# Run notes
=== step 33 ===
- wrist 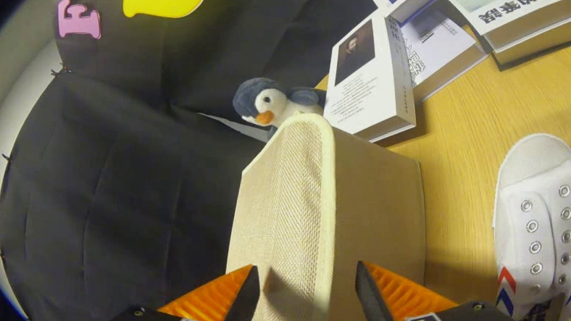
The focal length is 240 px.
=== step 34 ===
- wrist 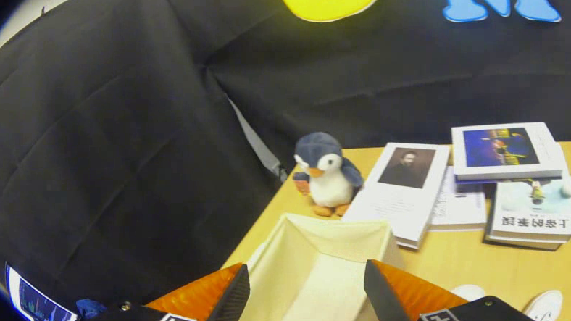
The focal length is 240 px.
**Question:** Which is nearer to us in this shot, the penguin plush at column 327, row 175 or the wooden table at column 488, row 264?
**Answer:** the wooden table

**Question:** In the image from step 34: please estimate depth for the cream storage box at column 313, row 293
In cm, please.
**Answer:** 42.0 centimeters

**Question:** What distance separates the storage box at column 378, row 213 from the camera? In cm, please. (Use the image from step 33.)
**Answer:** 18.3 centimeters

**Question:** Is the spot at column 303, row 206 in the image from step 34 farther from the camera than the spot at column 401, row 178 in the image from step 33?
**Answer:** yes

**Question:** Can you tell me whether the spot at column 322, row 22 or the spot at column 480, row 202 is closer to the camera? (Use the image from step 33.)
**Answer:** the spot at column 480, row 202

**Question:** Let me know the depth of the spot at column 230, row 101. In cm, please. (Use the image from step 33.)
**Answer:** 98.6 centimeters

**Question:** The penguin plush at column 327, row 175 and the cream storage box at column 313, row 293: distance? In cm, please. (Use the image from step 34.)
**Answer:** 29.8 centimeters

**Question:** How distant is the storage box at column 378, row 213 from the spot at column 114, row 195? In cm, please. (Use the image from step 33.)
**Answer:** 101.1 centimeters

